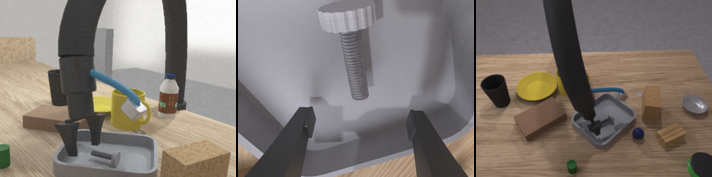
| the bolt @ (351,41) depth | 95 mm |
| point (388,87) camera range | 138 mm |
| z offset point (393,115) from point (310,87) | 21 mm |
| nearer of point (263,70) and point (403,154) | point (263,70) |
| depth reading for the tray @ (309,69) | 126 mm |
